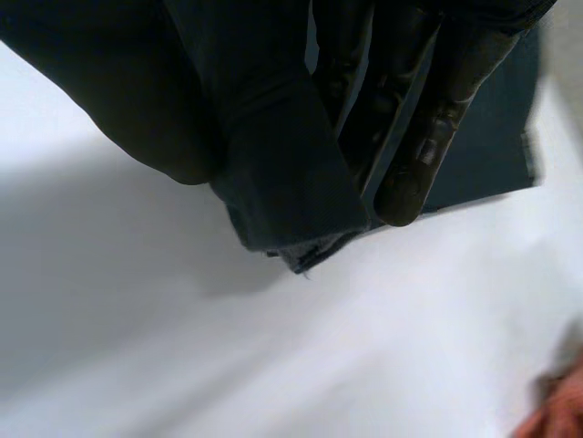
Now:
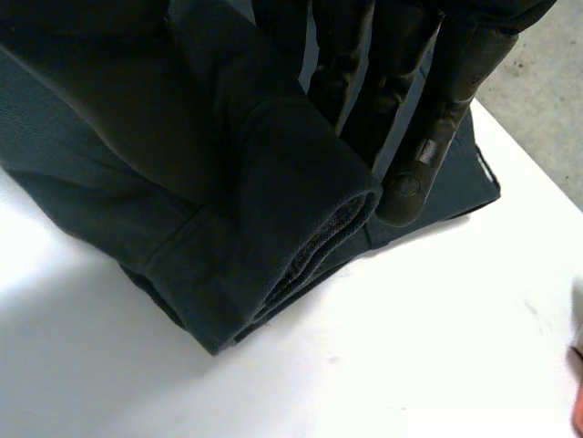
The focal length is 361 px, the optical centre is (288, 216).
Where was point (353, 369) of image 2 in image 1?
[305, 342]
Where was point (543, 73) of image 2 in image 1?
out of view
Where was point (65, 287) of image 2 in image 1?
[55, 206]
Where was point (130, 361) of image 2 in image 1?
[99, 285]
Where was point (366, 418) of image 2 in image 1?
[302, 387]
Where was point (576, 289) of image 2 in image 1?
[572, 324]
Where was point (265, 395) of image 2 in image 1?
[213, 344]
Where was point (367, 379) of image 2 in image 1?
[315, 354]
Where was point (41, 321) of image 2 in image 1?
[28, 231]
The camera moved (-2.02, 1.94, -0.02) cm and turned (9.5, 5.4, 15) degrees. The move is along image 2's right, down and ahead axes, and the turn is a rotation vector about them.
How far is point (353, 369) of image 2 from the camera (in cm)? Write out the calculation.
In image 1: (305, 342)
Lens distortion: small
Corrected for the turn = (305, 342) rotated by (-9.5, -5.4, -15) degrees = (314, 407)
Parallax in x = 314 - 353 = -39 px
Pixels from centre = 314 - 288 = 26 px
Depth = (focal length · move right - pixels from centre · move ahead) / parallax = (361 · (-2.02) - 26 · (-0.02)) / (-39) = (-729.22 - (-0.52)) / (-39) = -728.7 / (-39) = 18.7 cm
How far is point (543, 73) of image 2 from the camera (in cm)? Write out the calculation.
In image 1: out of view, so can't triangulate
Estimated depth ≈ 55.5 cm
